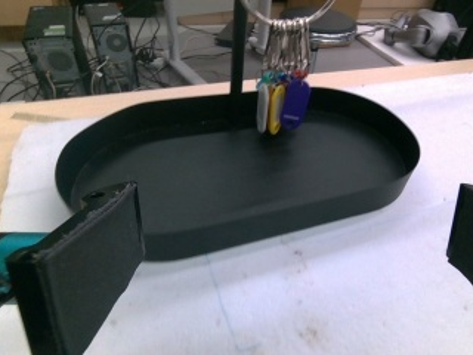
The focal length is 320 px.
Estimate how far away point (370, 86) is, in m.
0.431
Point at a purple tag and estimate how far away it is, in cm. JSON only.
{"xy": [299, 89], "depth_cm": 28.6}
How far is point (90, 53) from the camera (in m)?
1.442
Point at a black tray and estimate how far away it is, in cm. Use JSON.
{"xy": [240, 187], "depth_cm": 26.7}
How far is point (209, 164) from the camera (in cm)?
28.3
